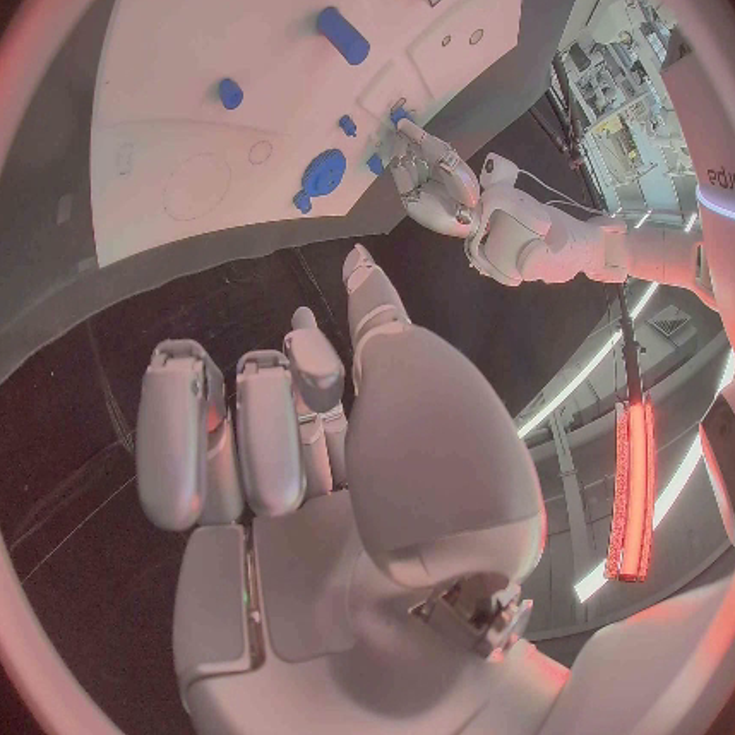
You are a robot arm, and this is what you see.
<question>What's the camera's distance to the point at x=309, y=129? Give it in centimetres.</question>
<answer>Roughly 17.6 cm.</answer>
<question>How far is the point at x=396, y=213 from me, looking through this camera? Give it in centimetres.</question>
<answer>Roughly 63.4 cm.</answer>
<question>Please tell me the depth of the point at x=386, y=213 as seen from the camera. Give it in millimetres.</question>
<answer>Roughly 578 mm.</answer>
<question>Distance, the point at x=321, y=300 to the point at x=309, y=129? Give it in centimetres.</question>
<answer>Roughly 80.8 cm.</answer>
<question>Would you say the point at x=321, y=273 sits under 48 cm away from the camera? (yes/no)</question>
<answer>No.</answer>
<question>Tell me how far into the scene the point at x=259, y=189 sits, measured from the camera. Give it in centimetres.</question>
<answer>Roughly 20.4 cm.</answer>
